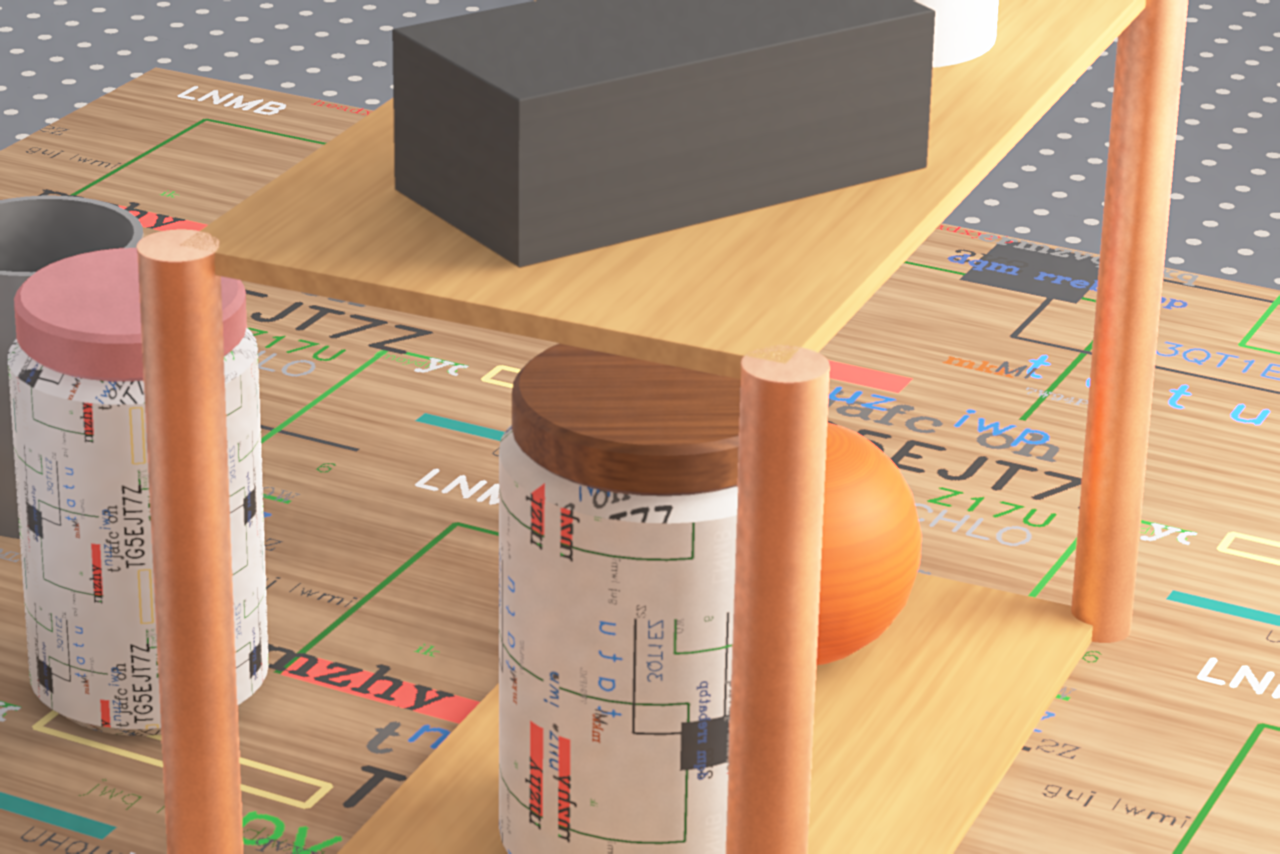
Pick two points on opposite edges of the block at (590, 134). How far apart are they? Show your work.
Physical size: about 13.7 cm
Edges: (394, 134), (928, 134)
Size in the image = 928 - 394 = 534 px
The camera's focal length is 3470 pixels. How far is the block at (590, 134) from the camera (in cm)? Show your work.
Distance = focal length * physical size / size in the image = 3470 * 13.7 / 534 = 89.0 cm
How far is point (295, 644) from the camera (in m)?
1.111
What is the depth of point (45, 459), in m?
1.020
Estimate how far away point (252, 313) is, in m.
1.344
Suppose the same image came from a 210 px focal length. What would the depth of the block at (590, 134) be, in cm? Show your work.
Distance = focal length * physical size / size in the image = 210 * 13.7 / 534 = 5.4 cm
